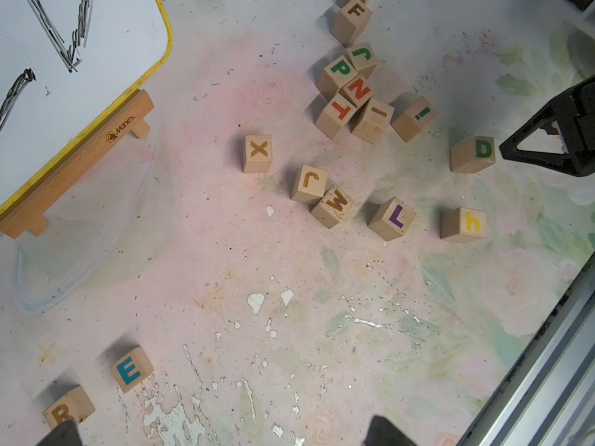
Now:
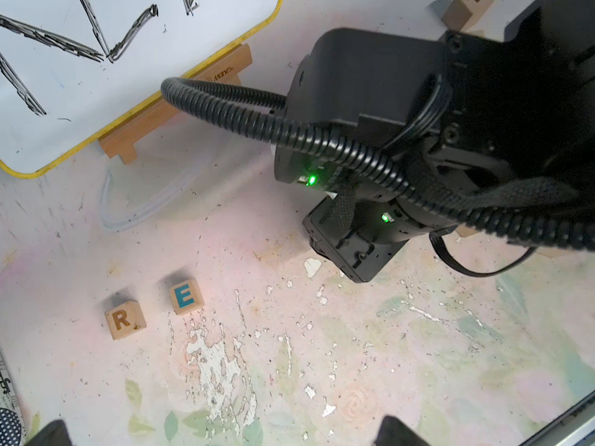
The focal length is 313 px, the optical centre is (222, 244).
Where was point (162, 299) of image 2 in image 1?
[107, 376]
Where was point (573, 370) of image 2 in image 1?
[500, 342]
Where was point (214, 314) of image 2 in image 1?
[166, 376]
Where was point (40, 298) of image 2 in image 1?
out of view
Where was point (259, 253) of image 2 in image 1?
[201, 301]
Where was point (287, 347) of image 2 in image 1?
[247, 391]
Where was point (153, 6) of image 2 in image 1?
[27, 71]
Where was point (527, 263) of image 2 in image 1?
[446, 253]
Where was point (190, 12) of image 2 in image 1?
[72, 68]
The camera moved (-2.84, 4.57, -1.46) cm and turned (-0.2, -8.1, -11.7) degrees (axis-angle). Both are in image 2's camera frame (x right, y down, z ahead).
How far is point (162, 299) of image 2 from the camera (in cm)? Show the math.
Same point in image 1: (107, 376)
Lens distortion: small, but non-square pixels can throw off triangulation
Depth by eye ≈ 36.0 cm
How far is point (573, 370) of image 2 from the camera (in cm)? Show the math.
Same point in image 1: (500, 342)
Lens distortion: small, but non-square pixels can throw off triangulation
Depth by eye ≈ 31.7 cm
